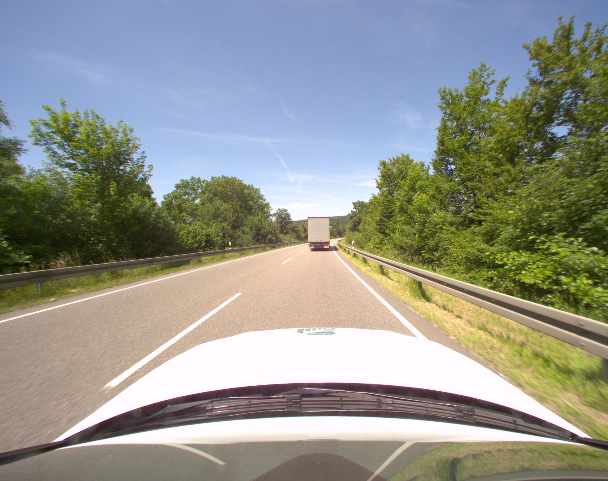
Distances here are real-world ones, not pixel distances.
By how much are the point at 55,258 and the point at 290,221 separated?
2665 inches

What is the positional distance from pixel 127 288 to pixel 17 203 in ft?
21.4

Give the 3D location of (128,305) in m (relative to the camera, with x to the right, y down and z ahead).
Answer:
(-4.12, 1.49, 5.82)

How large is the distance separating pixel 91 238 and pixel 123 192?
368cm

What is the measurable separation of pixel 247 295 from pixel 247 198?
3982 centimetres

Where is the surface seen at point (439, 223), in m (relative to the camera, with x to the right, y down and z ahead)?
(6.96, -0.84, 11.91)

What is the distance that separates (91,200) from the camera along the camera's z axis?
12.5m

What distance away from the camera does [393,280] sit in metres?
8.38

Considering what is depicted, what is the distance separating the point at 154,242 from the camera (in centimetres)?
1632

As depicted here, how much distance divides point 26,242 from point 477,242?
17.8 metres

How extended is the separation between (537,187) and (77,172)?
19032mm

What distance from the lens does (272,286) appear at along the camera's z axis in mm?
7782

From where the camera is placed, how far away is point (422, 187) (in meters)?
13.6

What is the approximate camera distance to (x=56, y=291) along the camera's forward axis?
687 cm

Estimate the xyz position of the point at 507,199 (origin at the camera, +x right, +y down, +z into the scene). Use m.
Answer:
(5.98, -1.18, 6.73)

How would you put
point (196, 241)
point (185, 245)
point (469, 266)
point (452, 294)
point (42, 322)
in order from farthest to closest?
point (196, 241) → point (185, 245) → point (469, 266) → point (42, 322) → point (452, 294)

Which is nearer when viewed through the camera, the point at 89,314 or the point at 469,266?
the point at 89,314

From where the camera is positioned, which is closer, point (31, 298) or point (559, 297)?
point (559, 297)

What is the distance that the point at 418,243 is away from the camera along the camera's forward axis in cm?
1092

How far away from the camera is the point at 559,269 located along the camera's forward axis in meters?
4.51

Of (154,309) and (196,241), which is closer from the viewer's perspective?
(154,309)

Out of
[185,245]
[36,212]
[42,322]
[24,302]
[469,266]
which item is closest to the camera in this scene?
[42,322]

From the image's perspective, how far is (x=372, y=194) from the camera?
25.6 meters
